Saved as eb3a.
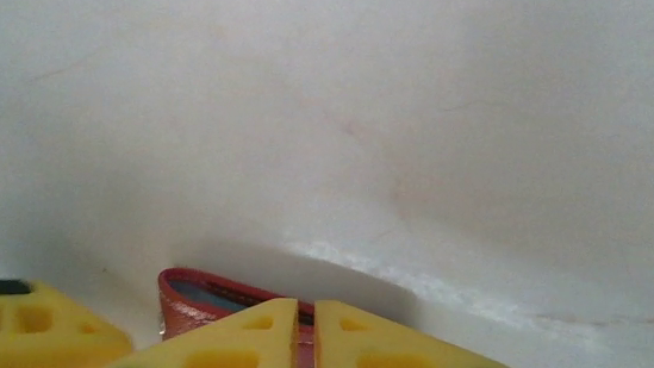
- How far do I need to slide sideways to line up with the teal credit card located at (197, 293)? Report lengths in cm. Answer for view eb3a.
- left 3.3cm
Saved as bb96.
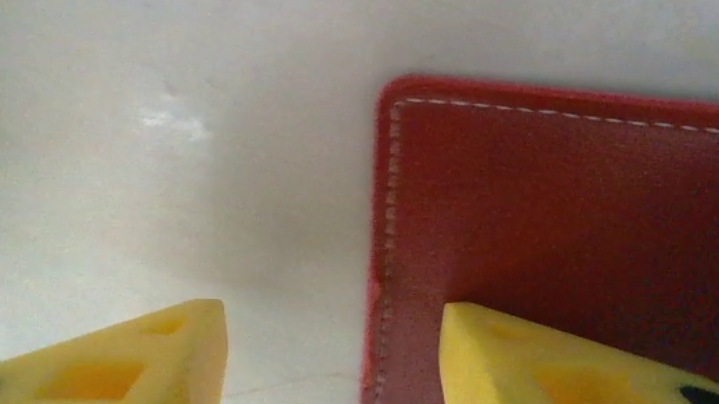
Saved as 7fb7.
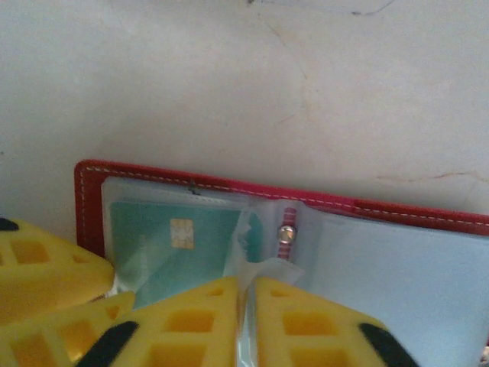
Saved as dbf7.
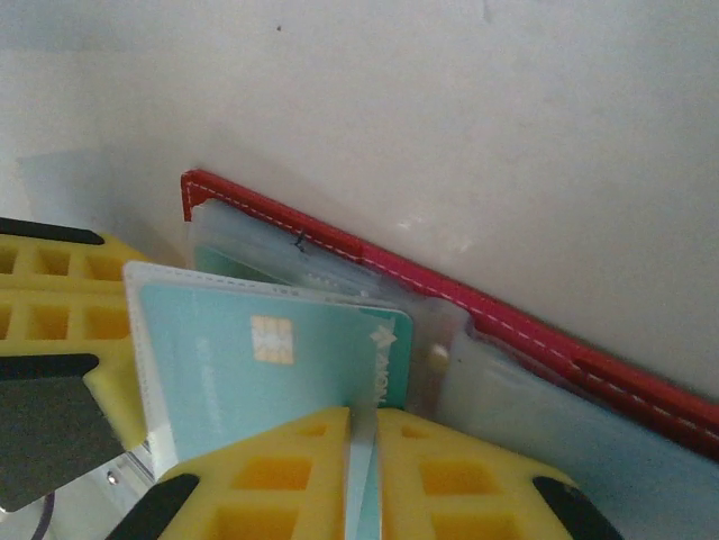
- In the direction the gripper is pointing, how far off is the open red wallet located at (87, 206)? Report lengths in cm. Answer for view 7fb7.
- 2.8cm
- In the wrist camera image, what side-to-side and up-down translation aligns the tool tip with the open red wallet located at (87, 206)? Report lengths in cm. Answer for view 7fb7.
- left 6.1cm, up 1.3cm
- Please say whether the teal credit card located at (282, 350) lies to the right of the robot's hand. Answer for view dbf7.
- no
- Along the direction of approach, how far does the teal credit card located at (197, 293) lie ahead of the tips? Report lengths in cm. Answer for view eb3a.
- 3.8cm
